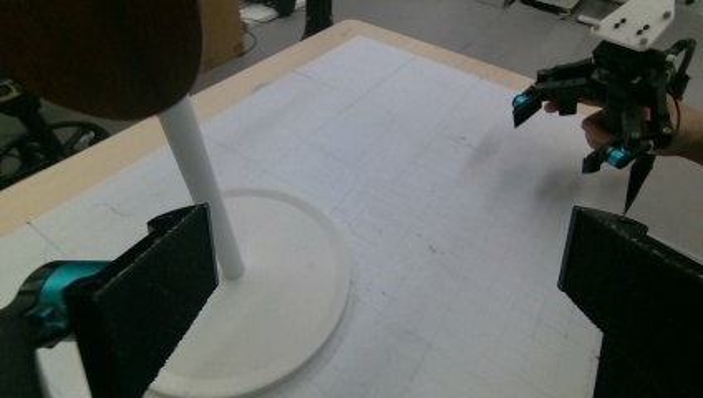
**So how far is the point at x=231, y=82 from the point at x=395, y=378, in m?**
I get 0.512 meters.

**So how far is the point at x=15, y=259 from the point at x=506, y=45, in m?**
I get 2.527 meters.

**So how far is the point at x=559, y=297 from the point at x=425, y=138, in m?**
I get 0.253 meters.

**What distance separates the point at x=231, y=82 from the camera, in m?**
About 0.591 meters.

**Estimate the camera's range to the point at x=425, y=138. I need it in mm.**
Around 492 millimeters.

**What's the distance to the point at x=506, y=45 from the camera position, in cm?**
Its depth is about 225.0 centimeters.

